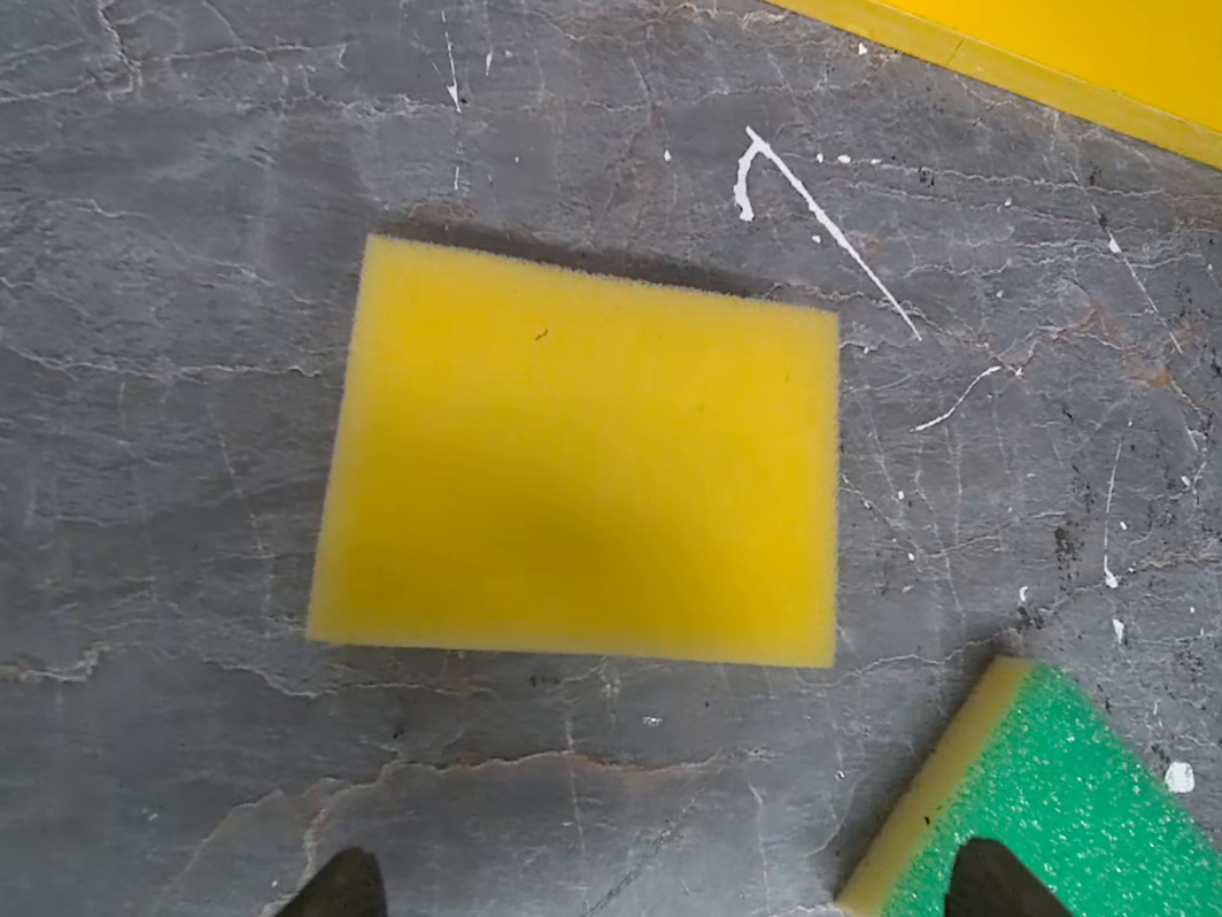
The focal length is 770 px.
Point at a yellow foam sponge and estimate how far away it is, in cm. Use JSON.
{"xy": [584, 478], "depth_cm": 14.7}
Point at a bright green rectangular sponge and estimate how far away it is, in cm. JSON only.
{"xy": [1035, 779], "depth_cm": 16.9}
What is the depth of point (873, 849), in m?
0.17
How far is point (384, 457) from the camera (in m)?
0.14
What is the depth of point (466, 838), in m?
0.16
